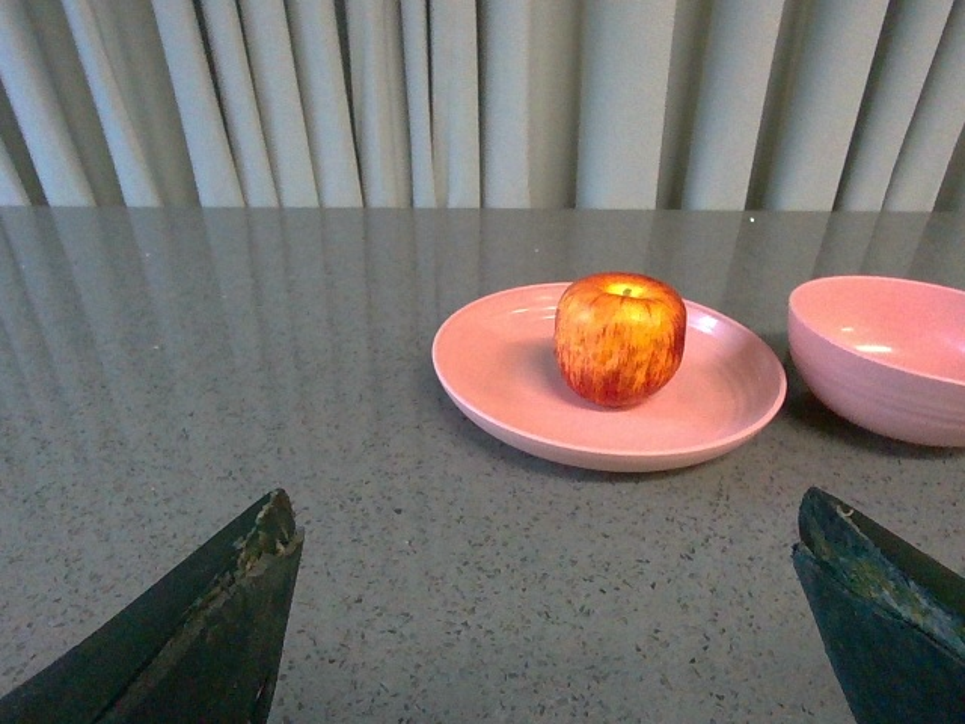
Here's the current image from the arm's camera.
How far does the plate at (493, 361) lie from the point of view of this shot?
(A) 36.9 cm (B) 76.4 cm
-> A
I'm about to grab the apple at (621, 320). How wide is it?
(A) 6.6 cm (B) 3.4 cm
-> A
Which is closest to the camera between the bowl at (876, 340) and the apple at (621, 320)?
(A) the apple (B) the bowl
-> A
